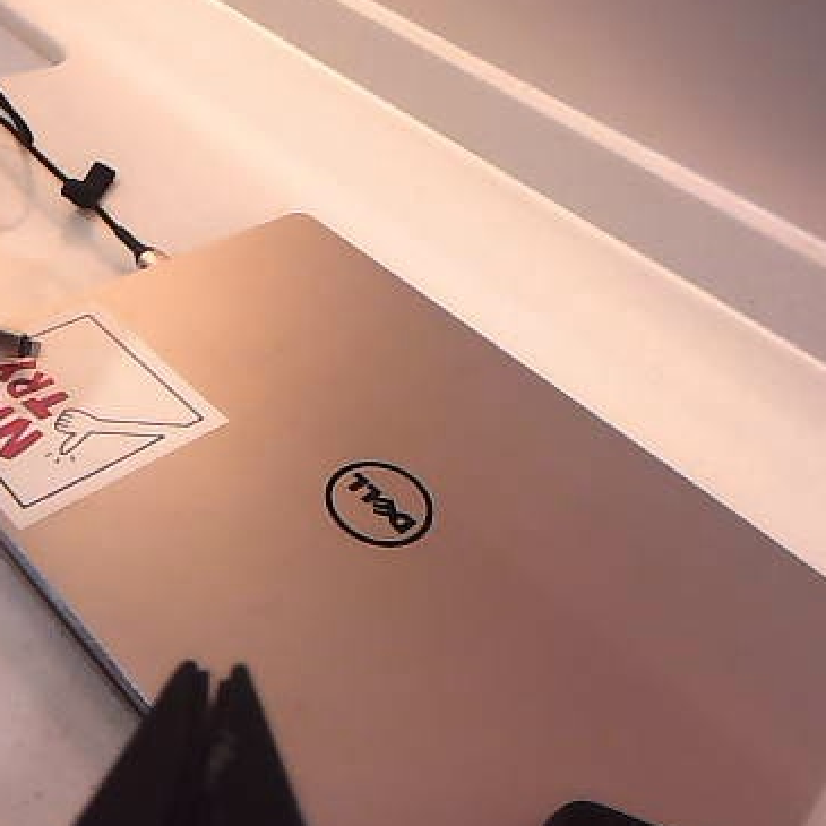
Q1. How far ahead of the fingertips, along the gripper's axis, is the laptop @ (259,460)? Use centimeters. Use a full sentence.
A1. Looking down the gripper's axis, the fingertips are behind the laptop @ (259,460) by 23.8 cm.

